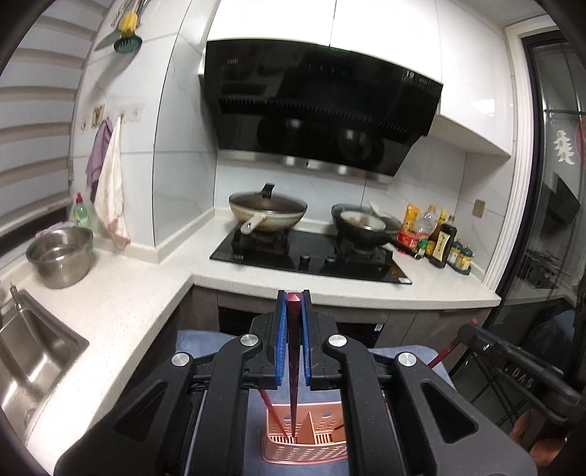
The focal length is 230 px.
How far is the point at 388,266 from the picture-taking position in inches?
34.60

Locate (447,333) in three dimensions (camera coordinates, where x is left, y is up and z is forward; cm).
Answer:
(-68.0, -42.5, 76.3)

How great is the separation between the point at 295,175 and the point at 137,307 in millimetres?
925

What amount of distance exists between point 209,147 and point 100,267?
708mm

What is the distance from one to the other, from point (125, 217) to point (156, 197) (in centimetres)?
14.5

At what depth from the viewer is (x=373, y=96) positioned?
65.8 centimetres

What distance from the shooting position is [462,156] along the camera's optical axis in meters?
1.046

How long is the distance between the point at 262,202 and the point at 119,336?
2.195 feet

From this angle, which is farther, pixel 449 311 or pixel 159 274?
pixel 449 311

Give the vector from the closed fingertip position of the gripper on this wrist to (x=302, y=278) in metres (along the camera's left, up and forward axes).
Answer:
(-0.030, -0.098, 0.600)

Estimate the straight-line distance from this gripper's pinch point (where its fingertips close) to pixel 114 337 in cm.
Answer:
47.1

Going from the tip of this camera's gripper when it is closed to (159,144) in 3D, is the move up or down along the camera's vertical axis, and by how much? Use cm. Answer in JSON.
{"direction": "up", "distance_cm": 31.5}

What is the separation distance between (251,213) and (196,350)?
49.0 centimetres

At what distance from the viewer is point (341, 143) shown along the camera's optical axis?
3.067ft

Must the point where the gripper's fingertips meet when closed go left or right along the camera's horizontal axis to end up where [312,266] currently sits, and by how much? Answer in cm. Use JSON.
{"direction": "right", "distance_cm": 6.7}

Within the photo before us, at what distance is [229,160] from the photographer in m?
1.095

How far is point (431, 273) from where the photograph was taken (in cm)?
89.3

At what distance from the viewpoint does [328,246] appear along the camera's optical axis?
1.018m

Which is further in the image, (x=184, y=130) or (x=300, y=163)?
(x=300, y=163)

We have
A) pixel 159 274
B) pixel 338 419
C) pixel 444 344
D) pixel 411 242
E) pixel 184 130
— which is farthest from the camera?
pixel 411 242

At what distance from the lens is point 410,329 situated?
2.433 ft

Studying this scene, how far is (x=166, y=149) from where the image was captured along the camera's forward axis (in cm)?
59.5

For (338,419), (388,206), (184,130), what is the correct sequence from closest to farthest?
(338,419), (184,130), (388,206)

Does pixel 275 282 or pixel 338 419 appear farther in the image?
pixel 275 282

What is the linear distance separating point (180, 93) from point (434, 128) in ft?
3.582

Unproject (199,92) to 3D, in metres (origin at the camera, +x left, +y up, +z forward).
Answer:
(0.366, 0.563, 0.686)

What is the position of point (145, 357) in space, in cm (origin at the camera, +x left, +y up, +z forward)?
(33.7, -27.2, 37.5)
